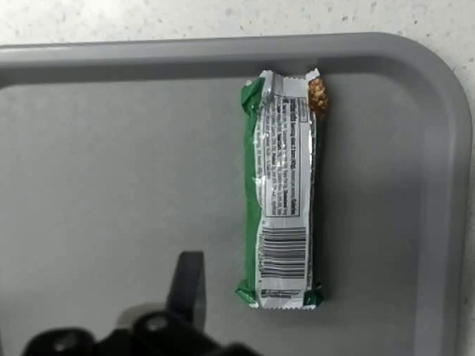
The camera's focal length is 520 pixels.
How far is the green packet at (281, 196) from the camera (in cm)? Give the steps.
True size ≈ 13.2 cm
Edges: (279, 308), (285, 76)
Apparent size = sqrt((285 - 279)^2 + (308 - 76)^2) = 232 px
Distance = focal length * true size / apparent size = 520 * 13.2 / 232 = 29.6 cm
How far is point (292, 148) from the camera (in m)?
0.273
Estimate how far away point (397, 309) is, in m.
0.319
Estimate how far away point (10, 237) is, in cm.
31.7
